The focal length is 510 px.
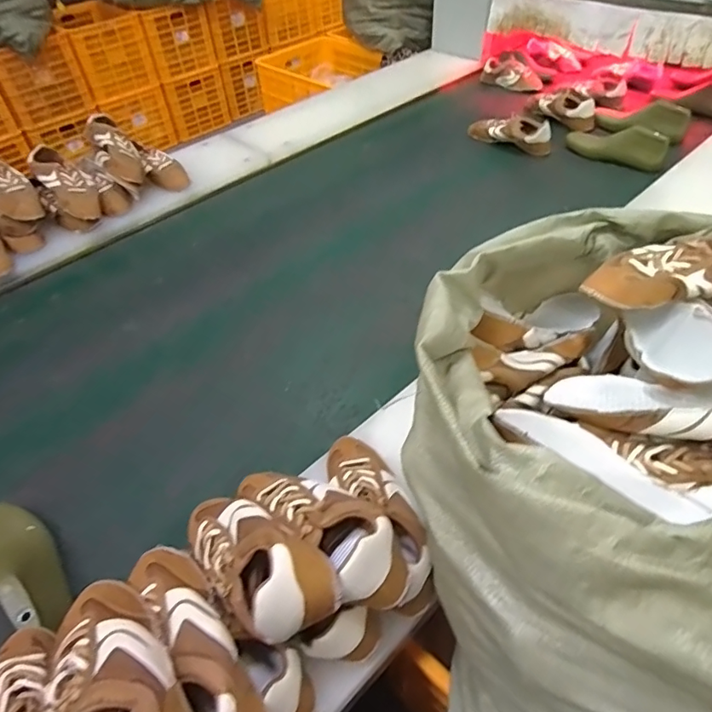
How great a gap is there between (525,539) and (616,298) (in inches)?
13.64

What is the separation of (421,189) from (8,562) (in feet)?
3.883

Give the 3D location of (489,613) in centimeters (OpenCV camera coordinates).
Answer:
(11.3, 21.9, 43.1)

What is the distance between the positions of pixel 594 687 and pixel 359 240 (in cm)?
102.9

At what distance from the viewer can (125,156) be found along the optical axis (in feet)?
4.056

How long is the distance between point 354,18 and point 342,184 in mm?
1243

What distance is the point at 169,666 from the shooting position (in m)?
0.444

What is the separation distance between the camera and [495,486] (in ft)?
1.189

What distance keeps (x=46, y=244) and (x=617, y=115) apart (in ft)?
5.210

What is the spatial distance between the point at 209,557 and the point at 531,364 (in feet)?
1.516

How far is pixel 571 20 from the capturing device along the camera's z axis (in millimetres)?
1581

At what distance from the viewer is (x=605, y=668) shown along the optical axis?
1.244 feet

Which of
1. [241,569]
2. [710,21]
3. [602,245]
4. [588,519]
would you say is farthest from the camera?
[710,21]

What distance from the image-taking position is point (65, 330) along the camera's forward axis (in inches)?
41.09

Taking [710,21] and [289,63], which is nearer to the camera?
[710,21]

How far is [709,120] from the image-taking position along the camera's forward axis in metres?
1.495

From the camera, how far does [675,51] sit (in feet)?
4.777

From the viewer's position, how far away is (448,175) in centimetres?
140.0

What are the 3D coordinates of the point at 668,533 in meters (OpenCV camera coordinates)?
(0.215, 0.123, 0.350)

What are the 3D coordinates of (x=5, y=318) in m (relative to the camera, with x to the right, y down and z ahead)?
(-0.718, -0.078, 1.039)

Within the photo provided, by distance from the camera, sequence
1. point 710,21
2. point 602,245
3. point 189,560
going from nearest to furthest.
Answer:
point 189,560 < point 602,245 < point 710,21

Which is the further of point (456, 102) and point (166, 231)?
point (456, 102)

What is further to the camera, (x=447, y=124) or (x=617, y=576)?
(x=447, y=124)
